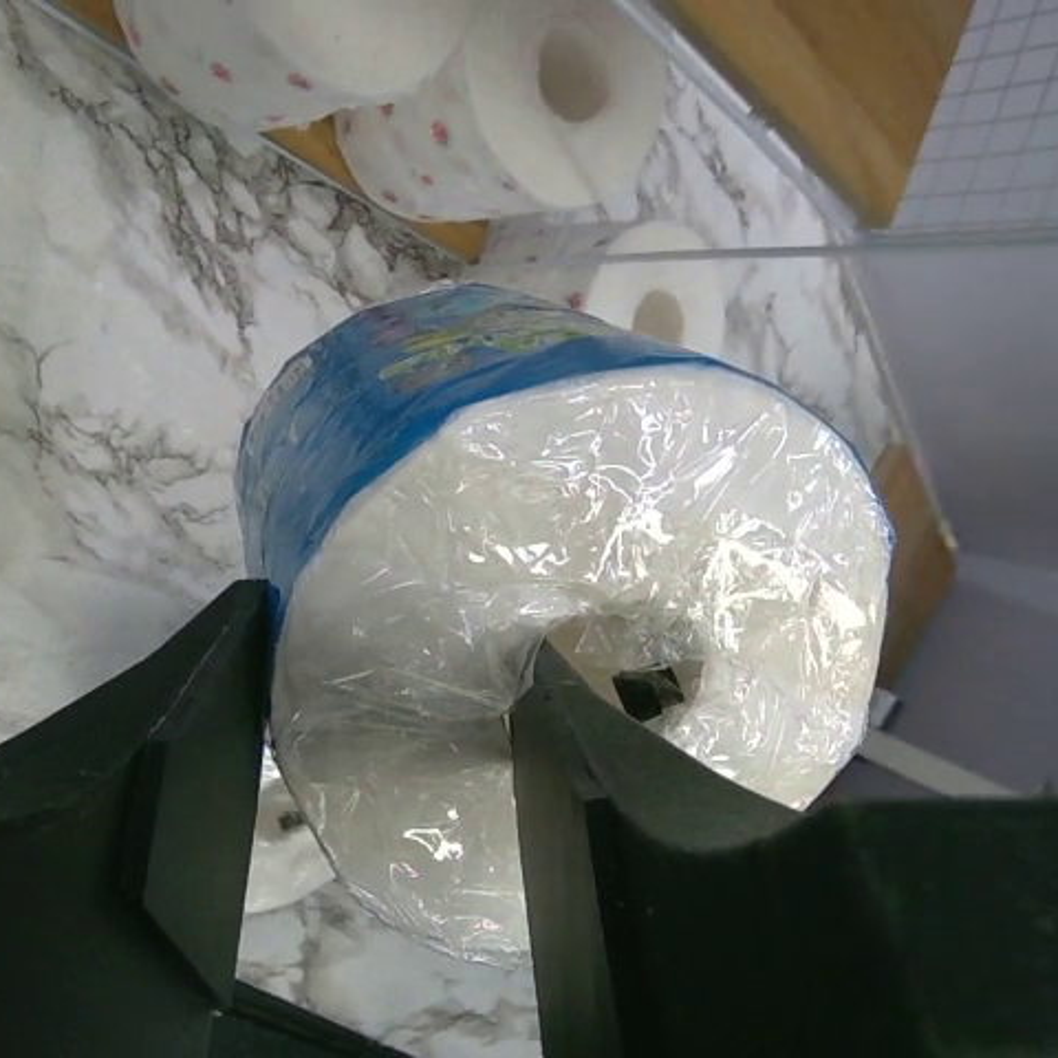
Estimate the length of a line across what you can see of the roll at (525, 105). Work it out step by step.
Real size ≈ 15.4 cm
Opposite edges: (339, 123), (664, 93)
Apparent size = √((664 − 339)² + (123 − 93)²) = 326 px
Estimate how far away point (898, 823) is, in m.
0.033
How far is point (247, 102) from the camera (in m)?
0.350
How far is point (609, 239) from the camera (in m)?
0.426
